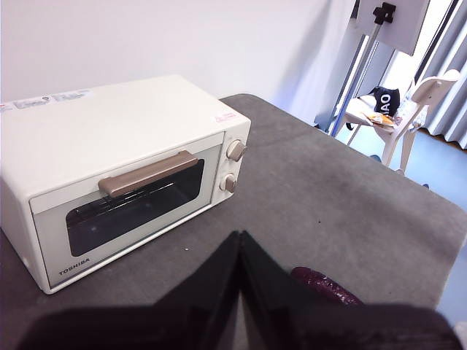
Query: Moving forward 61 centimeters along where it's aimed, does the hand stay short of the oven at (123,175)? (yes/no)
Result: No.
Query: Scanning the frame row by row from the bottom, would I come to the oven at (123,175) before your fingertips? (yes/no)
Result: No.
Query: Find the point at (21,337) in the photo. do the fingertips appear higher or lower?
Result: The fingertips are higher in the photo.
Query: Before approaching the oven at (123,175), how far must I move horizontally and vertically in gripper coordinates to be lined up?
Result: Move the gripper 15 centimeters left and 7 centimeters down.
